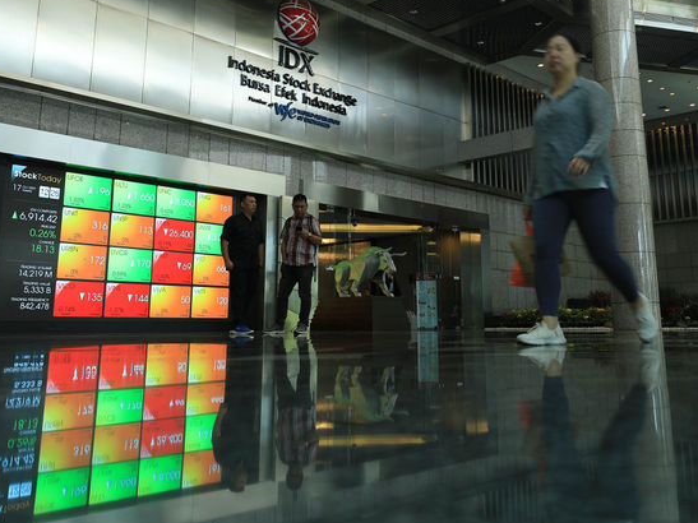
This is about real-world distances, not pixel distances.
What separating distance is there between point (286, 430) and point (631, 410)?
78 centimetres

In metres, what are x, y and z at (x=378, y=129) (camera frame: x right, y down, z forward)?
(0.73, -3.29, 13.29)

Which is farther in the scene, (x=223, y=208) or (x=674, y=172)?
(x=674, y=172)

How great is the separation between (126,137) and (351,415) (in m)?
9.55

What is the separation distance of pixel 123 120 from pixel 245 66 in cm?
287

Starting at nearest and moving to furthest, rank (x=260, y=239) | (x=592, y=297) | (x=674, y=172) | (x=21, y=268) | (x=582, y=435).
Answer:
(x=582, y=435) < (x=260, y=239) < (x=21, y=268) < (x=592, y=297) < (x=674, y=172)

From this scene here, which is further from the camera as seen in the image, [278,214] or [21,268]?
[278,214]

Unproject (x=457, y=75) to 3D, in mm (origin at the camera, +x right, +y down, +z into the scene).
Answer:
(3187, -5468, 15782)

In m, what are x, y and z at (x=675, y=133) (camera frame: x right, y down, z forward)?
(12.48, -4.90, 20.74)

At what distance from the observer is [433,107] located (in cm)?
1476

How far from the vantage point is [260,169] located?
11188 millimetres

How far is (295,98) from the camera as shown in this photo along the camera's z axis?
11806mm

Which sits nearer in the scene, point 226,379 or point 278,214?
point 226,379

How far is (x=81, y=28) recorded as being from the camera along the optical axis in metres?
8.98

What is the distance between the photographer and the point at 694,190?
20.5 metres

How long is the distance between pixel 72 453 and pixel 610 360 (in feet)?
8.32

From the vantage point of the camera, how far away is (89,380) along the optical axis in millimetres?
1856

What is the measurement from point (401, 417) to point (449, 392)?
0.48m

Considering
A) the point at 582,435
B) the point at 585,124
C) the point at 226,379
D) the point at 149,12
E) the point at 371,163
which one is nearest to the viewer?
the point at 582,435

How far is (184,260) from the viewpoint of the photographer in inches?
394

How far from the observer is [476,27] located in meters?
14.3

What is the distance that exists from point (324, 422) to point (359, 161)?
12.0 m

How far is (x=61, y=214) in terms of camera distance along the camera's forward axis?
8.78 metres
